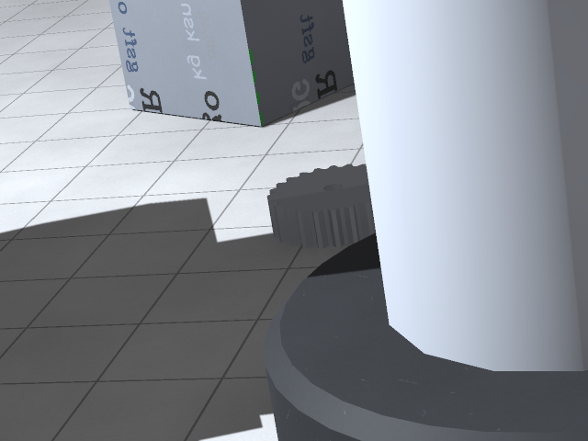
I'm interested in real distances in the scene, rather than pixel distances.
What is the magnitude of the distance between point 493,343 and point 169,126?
1.058 ft

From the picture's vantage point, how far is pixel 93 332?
440 mm

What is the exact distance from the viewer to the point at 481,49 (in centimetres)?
28.2

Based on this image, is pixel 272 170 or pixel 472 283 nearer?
pixel 472 283

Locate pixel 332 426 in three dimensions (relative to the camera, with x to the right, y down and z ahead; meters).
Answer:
(0.007, 0.038, 0.302)

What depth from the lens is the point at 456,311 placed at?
306 millimetres

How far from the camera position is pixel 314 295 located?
0.351 m

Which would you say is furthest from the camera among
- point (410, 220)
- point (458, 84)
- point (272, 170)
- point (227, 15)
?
point (227, 15)

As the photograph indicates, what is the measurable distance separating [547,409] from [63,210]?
279 millimetres

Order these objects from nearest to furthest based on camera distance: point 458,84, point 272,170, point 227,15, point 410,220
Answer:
point 458,84 < point 410,220 < point 272,170 < point 227,15

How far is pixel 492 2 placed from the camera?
278 millimetres

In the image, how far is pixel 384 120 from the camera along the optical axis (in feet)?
0.997

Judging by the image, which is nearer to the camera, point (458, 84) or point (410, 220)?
point (458, 84)

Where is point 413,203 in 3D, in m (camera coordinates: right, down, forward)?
(0.022, -0.003, 0.304)

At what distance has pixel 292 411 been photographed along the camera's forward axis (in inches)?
12.40

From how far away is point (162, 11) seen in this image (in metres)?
0.603

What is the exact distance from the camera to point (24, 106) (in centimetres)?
66.7

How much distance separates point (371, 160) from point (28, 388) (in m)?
0.138

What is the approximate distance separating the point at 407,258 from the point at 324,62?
1.000ft

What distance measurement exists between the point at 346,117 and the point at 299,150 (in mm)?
35

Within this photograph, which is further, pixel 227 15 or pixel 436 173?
pixel 227 15

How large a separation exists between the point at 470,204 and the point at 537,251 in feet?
0.048

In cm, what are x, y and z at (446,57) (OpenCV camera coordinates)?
(2.7, -2.9, 28.5)
